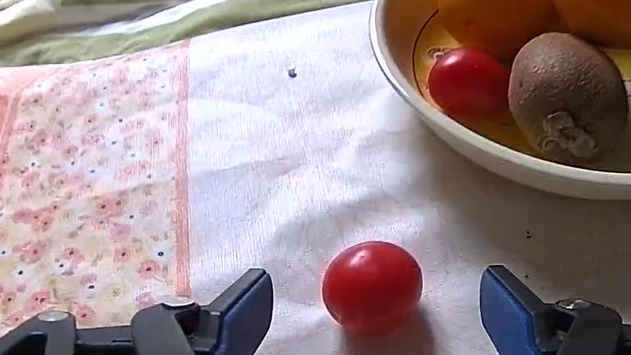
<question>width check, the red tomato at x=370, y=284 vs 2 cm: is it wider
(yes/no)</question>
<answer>Yes.</answer>
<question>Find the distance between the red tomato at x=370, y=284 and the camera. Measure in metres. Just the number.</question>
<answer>0.182</answer>
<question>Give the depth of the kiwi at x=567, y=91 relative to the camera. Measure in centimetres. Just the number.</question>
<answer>20.6</answer>
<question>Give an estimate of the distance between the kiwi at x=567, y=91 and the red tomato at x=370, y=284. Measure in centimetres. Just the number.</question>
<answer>10.1</answer>
